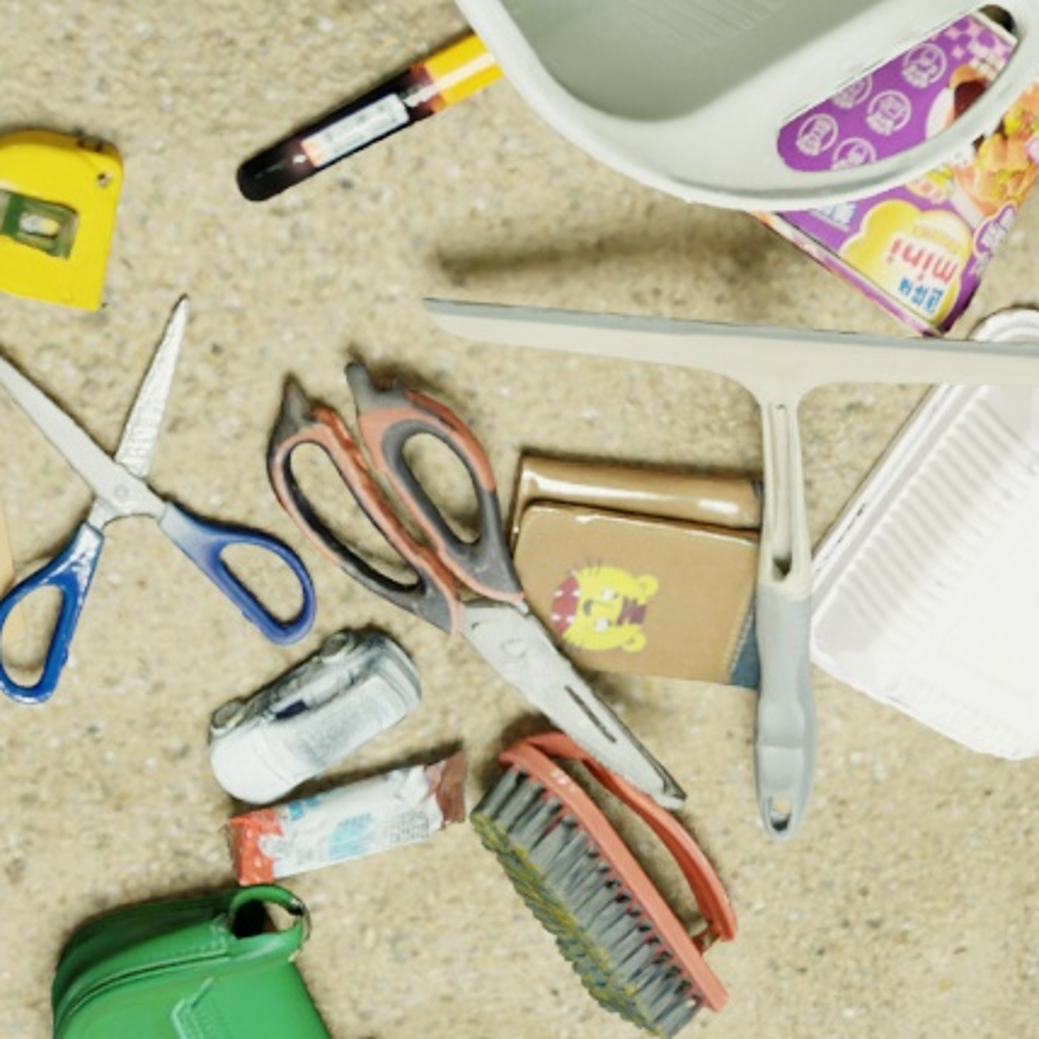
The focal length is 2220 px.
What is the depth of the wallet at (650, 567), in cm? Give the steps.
Edges: (514, 567), (757, 567)
Real span across the view ≈ 9.6 cm
Span in pixels = 757 - 514 = 243 px
Depth = focal length · real span / span in pixels = 2220 · 9.6 / 243 = 87.7 cm
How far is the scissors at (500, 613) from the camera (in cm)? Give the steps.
Edges: (266, 472), (677, 782)
Real span across the view ≈ 19.6 cm
Span in pixels = √((677 - 266)² + (782 - 472)²) = 515 px
Depth = focal length · real span / span in pixels = 2220 · 19.6 / 515 = 84.5 cm
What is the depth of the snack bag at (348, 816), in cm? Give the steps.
Edges: (232, 856), (464, 789)
Real span across the view ≈ 9.8 cm
Span in pixels = √((464 - 232)² + (856 - 789)²) = 241 px
Depth = focal length · real span / span in pixels = 2220 · 9.8 / 241 = 90.3 cm
